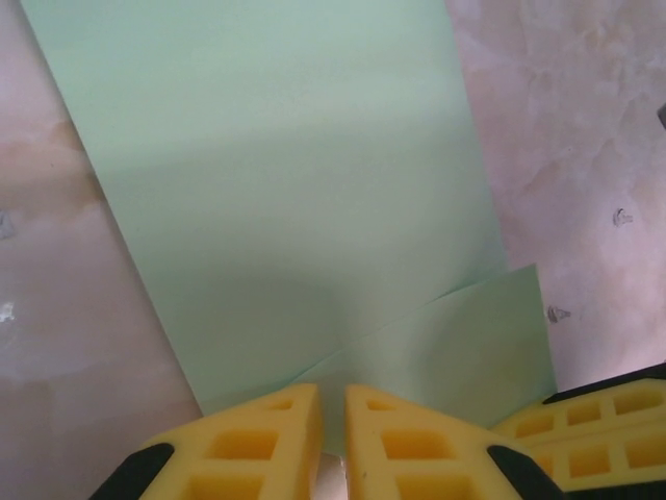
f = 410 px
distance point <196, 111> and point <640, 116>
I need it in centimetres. Just about 18.0 centimetres.
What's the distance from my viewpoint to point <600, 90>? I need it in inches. It's roughly 6.0 inches from the lens.
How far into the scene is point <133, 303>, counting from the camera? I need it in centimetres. It's roughly 7.8 centimetres from the lens.
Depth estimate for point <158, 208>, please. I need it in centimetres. 8.0 centimetres or so.
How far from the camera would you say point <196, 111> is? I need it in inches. Estimated at 3.3 inches.
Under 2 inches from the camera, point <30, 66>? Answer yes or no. No.
